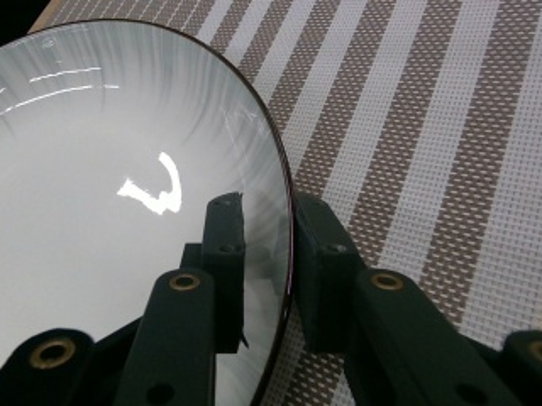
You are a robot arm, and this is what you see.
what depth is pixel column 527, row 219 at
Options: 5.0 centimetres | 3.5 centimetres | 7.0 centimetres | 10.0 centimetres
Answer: 10.0 centimetres
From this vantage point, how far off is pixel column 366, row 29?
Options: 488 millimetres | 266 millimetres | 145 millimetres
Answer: 145 millimetres
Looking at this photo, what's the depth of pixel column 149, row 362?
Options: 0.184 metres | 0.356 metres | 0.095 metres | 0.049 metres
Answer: 0.049 metres
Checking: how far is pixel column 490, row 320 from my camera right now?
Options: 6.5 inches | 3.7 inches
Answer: 3.7 inches
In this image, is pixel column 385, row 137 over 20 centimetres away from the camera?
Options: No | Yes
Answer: No
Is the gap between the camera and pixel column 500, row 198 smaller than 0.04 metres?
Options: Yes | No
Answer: No
